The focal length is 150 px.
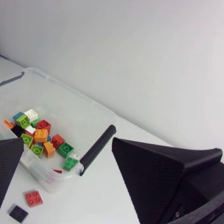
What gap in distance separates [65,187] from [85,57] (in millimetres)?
463

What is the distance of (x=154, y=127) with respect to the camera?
603mm

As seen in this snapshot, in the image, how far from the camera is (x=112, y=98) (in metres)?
0.60

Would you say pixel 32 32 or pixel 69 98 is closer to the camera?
pixel 69 98

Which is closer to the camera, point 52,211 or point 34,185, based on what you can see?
point 52,211

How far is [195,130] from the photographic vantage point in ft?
1.77

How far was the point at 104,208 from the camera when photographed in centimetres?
31.6

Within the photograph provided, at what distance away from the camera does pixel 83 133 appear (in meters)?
0.36

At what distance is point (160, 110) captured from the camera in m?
0.56

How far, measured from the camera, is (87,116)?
33.7 cm

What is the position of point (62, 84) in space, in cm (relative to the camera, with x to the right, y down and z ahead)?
(-11.5, -6.4, 33.3)

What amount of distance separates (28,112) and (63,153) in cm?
16.7

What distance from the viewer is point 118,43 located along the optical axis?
0.48m

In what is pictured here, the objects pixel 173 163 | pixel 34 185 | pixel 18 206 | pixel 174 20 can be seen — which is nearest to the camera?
pixel 173 163

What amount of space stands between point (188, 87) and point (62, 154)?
0.46 meters

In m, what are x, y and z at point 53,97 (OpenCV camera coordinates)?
(-0.148, -0.037, 0.357)

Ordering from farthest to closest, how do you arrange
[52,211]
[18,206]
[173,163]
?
[52,211] → [18,206] → [173,163]

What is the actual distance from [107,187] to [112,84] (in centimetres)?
37.3

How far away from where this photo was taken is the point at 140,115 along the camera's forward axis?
1.952ft

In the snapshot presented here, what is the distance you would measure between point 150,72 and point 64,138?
35.7 centimetres

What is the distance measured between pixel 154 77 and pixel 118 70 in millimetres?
137

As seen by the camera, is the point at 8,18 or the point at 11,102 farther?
the point at 8,18

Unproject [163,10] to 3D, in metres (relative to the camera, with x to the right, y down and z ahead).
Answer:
(0.188, -0.307, 0.371)
